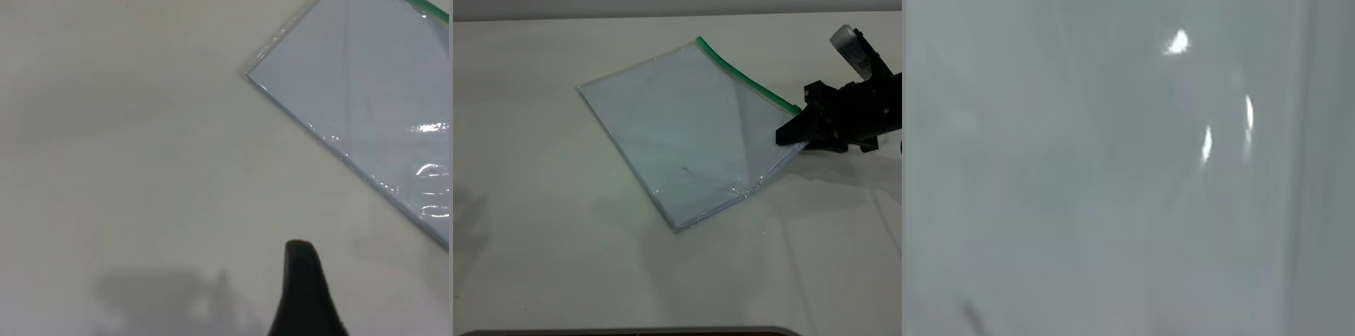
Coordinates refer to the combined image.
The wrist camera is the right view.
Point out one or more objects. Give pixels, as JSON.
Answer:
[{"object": "bag", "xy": [1066, 148]}]

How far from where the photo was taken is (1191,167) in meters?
0.20

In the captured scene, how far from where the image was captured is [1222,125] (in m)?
0.20

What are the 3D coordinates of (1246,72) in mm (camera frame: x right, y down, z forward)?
(21, -18, 194)

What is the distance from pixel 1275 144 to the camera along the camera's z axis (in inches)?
7.49

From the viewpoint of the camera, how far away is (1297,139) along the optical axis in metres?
0.19

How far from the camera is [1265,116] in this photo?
0.19 metres

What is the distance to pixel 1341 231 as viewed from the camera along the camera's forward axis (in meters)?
0.18

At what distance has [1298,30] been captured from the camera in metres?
0.18

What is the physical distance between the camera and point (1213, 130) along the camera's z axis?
7.89 inches
